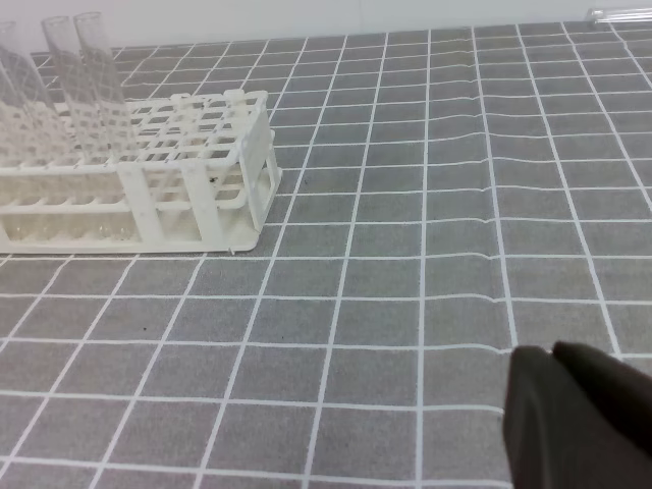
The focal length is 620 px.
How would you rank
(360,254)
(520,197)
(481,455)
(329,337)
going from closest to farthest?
(481,455) → (329,337) → (360,254) → (520,197)

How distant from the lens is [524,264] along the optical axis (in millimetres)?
370

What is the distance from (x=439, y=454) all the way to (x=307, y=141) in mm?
326

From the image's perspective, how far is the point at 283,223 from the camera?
435mm

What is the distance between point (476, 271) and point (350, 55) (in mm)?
398

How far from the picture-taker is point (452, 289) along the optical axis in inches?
14.11

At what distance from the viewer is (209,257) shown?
412 millimetres

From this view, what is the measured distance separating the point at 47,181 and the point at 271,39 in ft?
1.456

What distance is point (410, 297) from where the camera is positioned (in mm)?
357

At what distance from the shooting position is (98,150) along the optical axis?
40.0cm

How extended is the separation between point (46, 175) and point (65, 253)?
0.062 meters

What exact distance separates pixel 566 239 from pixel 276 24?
50.7 centimetres

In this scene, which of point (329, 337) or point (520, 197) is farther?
point (520, 197)

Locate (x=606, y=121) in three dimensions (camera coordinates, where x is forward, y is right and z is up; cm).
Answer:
(49.8, 23.3, 11.1)

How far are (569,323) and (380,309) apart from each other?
100 mm

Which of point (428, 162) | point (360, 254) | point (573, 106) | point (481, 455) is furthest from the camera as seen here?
point (573, 106)

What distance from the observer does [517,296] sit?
1.140 feet

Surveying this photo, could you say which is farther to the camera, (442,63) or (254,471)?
(442,63)

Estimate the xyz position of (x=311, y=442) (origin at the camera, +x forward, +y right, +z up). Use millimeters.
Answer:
(286, -2, -84)

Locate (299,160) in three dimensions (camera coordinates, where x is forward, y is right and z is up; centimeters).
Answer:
(50.6, -1.3, 8.2)

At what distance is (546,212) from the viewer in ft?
1.342

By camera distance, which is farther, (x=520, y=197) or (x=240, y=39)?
(x=240, y=39)

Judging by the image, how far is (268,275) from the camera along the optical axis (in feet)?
1.277
